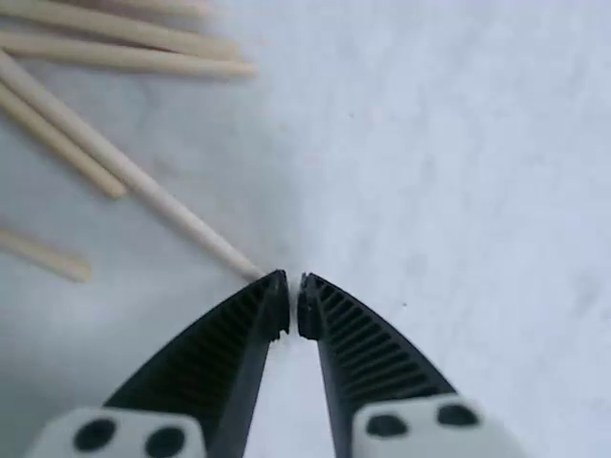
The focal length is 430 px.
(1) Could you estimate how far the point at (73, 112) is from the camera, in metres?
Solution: About 0.133 metres.
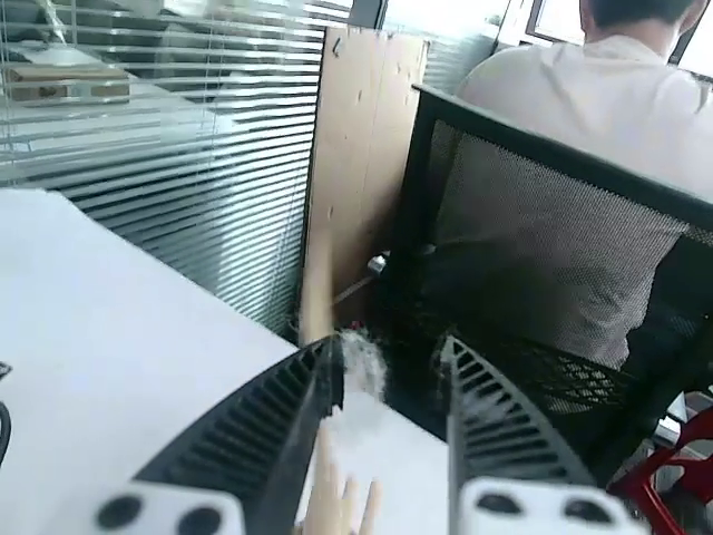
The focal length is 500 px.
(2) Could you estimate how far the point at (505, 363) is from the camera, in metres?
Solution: About 0.778 metres.
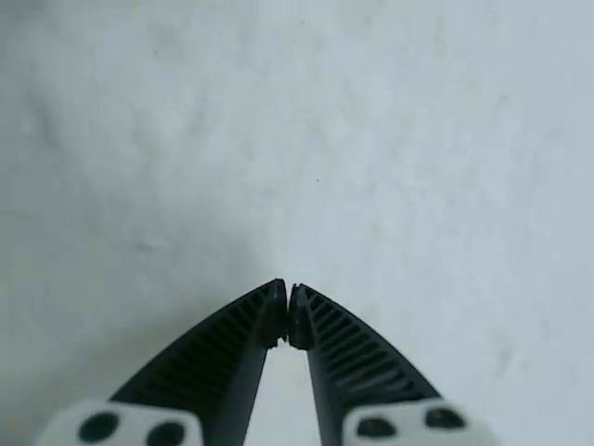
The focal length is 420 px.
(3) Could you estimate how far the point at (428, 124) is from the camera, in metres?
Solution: About 0.189 metres.
